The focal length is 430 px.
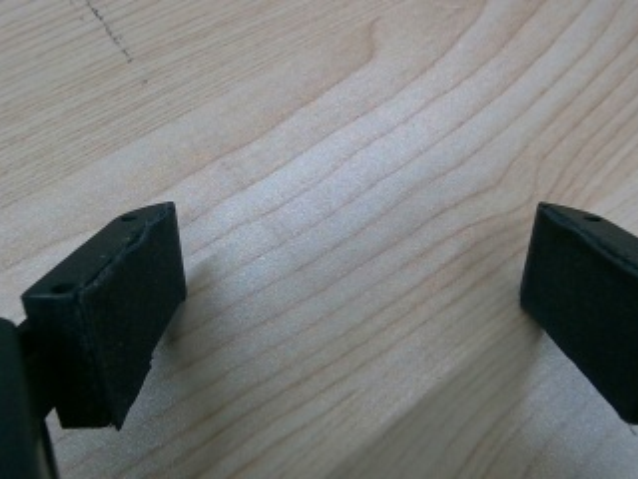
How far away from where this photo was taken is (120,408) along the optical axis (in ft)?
0.232

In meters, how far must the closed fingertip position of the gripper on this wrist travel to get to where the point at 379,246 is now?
0.011

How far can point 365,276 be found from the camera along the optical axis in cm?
10.6

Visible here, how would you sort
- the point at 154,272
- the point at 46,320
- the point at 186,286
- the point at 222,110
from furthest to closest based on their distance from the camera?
the point at 222,110
the point at 186,286
the point at 154,272
the point at 46,320

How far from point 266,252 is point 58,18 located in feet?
0.346

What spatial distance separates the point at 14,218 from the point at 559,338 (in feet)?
0.423

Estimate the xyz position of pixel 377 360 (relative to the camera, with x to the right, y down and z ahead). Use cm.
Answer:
(1.3, 2.7, 9.8)

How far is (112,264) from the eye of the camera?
7.0cm

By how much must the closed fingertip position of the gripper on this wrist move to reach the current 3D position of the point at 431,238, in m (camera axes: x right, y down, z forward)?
(0.022, 0.004, 0.002)

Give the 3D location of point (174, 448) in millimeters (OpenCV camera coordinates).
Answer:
(-30, 43, 90)

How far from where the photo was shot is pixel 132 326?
75 millimetres

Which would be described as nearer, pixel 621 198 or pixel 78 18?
pixel 621 198

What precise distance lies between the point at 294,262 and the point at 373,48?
0.075 m

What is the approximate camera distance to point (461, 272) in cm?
10.6

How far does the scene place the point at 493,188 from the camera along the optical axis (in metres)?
0.116

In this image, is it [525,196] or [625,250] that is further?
[525,196]

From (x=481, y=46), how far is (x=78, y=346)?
0.448ft

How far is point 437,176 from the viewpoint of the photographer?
0.117 meters

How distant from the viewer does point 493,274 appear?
0.348ft

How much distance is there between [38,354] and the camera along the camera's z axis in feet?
0.210

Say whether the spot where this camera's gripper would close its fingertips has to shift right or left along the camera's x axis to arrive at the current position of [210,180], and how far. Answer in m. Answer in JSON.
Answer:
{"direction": "left", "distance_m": 0.035}

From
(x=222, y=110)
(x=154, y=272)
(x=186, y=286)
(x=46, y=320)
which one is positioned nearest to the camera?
(x=46, y=320)

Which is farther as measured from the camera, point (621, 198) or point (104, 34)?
point (104, 34)

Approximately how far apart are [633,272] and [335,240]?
62 mm

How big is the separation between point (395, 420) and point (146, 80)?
0.115 metres

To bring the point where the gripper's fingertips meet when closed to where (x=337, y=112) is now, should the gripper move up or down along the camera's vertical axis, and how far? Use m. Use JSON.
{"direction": "up", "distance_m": 0.032}

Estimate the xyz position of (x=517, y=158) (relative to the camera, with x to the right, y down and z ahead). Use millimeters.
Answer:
(55, -23, 120)
